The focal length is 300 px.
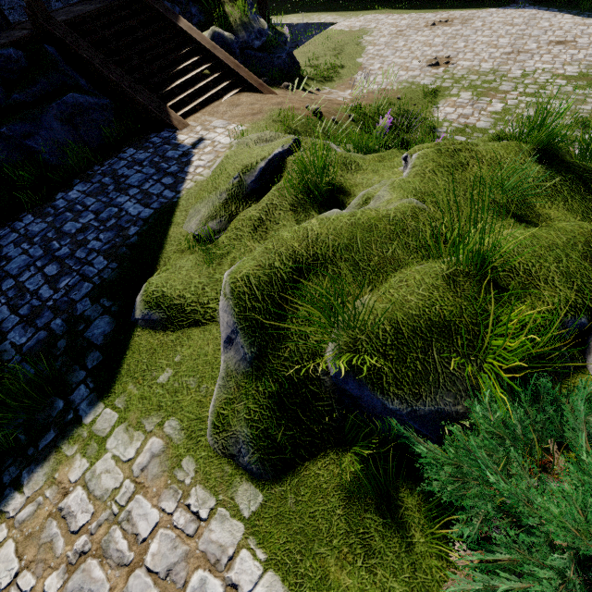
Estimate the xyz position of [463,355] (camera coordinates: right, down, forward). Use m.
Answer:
(1.43, 0.51, 2.51)

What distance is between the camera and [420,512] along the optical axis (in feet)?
7.47

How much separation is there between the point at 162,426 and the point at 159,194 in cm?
472

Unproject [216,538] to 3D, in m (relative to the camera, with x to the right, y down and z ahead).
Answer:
(-0.66, 2.01, 2.45)

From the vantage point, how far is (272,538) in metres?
2.37

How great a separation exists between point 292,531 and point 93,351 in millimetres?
3351

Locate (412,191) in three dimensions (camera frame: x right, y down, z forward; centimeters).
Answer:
(143, -128, 365)

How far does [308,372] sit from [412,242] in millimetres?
1756

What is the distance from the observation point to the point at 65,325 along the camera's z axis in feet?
14.3

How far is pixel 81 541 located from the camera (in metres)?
2.65

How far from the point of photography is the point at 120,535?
2613 millimetres

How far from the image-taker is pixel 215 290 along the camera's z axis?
4.07 meters

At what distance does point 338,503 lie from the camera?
2.42m

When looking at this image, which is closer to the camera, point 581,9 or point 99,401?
point 99,401

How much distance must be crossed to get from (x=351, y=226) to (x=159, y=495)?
10.7ft

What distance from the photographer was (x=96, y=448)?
3158mm

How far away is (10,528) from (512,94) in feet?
50.8

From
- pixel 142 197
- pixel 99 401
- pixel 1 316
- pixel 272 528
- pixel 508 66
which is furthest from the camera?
pixel 508 66

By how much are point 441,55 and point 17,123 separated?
24.4m

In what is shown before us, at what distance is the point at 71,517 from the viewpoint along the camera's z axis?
2.79 metres

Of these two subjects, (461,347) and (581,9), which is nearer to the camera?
(461,347)

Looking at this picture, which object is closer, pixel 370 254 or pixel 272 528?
pixel 272 528

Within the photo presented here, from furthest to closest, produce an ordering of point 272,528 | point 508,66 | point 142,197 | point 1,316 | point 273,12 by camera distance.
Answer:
point 273,12 > point 508,66 > point 142,197 > point 1,316 > point 272,528
